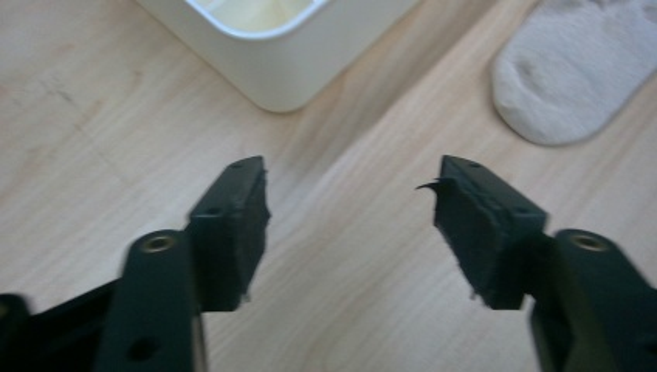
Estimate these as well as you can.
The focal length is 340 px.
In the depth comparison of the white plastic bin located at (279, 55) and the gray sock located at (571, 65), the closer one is the white plastic bin.
